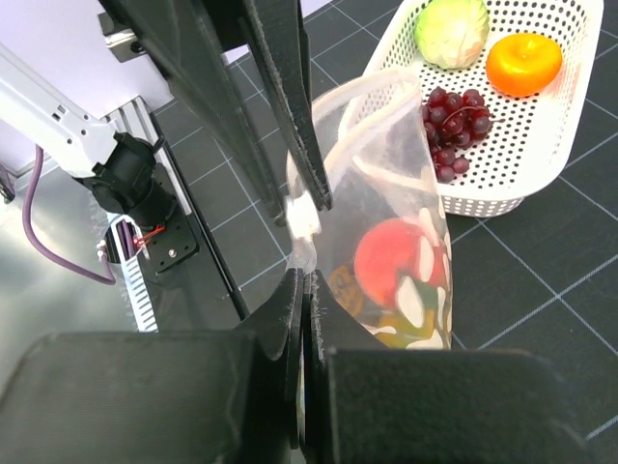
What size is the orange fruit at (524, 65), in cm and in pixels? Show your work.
Real size ≈ 7.9 cm
Endpoints: (524, 33), (524, 97)
Size in the image = 97 - 33 = 64 px
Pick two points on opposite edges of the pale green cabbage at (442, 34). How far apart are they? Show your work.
Real size ≈ 9.6 cm
Endpoints: (414, 34), (488, 34)
Size in the image = 488 - 414 = 74 px
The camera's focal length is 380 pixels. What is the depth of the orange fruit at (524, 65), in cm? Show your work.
Distance = focal length * real size / size in the image = 380 * 7.9 / 64 = 46.9 cm
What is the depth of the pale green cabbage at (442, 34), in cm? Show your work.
Distance = focal length * real size / size in the image = 380 * 9.6 / 74 = 49.3 cm
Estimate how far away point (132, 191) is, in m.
0.466
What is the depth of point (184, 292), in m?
0.499
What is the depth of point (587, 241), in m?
0.398
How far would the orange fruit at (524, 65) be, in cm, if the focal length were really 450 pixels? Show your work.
Distance = focal length * real size / size in the image = 450 * 7.9 / 64 = 55.5 cm
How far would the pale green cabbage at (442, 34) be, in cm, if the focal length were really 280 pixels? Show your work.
Distance = focal length * real size / size in the image = 280 * 9.6 / 74 = 36.3 cm
